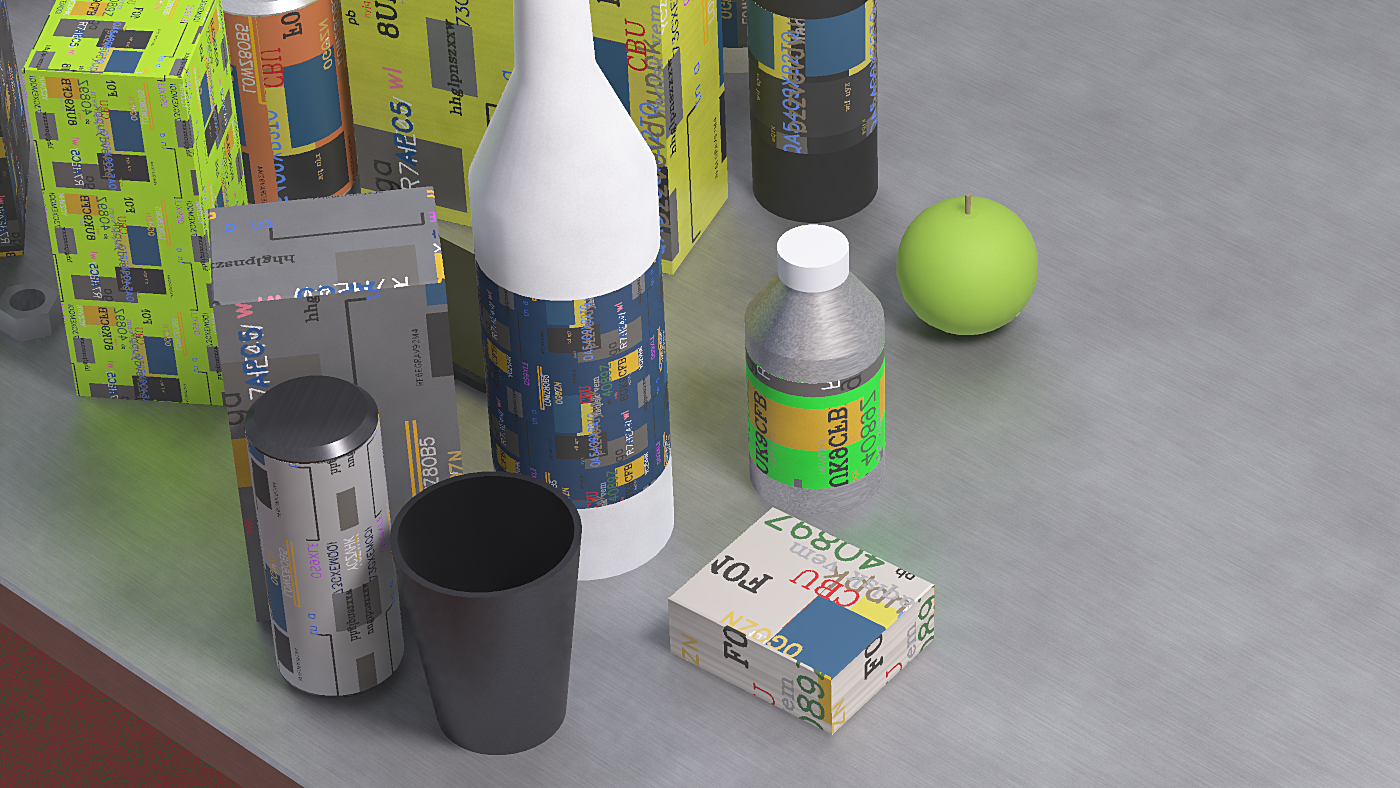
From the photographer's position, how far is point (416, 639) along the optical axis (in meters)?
1.596

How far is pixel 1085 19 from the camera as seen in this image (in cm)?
201.5

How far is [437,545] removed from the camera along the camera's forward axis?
161.2 cm

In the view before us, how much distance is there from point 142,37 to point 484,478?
261 millimetres

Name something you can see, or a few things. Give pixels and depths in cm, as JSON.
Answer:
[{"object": "can", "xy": [325, 535], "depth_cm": 158.7}, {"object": "box", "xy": [136, 188], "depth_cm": 172.6}]

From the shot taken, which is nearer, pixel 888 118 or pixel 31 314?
pixel 31 314

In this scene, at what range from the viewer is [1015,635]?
166.3cm

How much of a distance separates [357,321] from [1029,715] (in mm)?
315

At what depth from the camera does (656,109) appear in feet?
5.919

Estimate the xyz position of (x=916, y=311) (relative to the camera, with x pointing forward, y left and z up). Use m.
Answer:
(1.805, -0.098, 0.037)

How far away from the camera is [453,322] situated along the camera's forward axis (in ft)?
5.993

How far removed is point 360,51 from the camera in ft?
6.092

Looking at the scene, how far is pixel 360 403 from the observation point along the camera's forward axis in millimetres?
1583

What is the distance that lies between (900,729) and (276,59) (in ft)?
1.507

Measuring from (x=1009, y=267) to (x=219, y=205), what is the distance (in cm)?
35.1

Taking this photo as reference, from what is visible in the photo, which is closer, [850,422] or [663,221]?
[850,422]

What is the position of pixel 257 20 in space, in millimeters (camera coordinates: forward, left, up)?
(1832, 202, 171)

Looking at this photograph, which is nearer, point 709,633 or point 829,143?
point 709,633
